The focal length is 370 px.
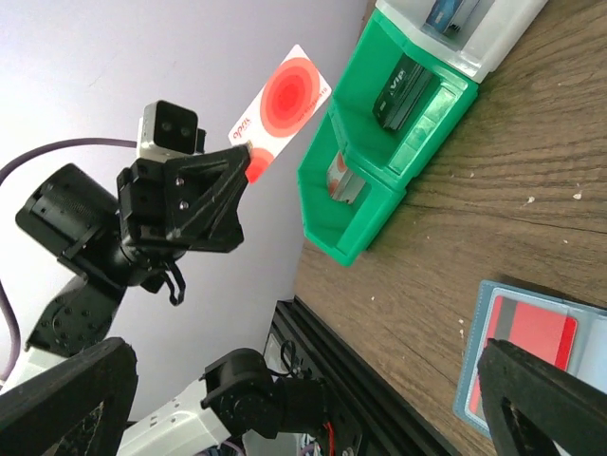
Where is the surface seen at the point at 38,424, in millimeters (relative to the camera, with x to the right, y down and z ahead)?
(-48, 35, 66)

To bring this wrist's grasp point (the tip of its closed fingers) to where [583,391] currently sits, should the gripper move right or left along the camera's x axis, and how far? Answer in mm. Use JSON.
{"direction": "right", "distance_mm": 49}

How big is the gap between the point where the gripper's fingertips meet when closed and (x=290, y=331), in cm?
57.3

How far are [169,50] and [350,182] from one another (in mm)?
413

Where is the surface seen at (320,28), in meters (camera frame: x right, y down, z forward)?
(0.036, -0.390, 0.722)

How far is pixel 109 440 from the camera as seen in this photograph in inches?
3.56

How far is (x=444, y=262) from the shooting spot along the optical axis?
33.9 centimetres

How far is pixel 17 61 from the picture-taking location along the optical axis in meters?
0.577

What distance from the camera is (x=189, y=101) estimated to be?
66.4 cm

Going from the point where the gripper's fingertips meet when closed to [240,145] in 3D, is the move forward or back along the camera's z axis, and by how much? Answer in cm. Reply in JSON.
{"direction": "forward", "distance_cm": 17.2}

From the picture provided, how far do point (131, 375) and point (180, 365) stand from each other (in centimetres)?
69.0

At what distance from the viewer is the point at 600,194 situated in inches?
8.88

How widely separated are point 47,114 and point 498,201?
2.195 feet

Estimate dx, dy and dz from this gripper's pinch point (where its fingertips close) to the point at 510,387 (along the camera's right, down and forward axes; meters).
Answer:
(0.045, 0.001, -0.013)

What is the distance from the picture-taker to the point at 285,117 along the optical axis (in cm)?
24.6

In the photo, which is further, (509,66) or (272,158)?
(509,66)

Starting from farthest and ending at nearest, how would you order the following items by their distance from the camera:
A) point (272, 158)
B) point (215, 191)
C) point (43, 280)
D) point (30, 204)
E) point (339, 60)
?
point (339, 60) → point (43, 280) → point (30, 204) → point (215, 191) → point (272, 158)

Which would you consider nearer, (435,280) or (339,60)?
(435,280)

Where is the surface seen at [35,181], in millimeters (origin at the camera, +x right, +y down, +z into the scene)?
(-438, -76, 602)

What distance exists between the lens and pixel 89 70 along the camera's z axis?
610 mm

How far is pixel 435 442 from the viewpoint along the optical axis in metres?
0.300

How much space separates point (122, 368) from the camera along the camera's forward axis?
3.71 inches

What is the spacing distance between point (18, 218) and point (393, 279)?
362 mm

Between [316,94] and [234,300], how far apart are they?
0.572 meters

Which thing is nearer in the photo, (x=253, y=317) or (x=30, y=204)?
(x=30, y=204)

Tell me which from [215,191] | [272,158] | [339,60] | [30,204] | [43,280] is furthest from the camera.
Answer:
[339,60]

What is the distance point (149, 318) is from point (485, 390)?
695 millimetres
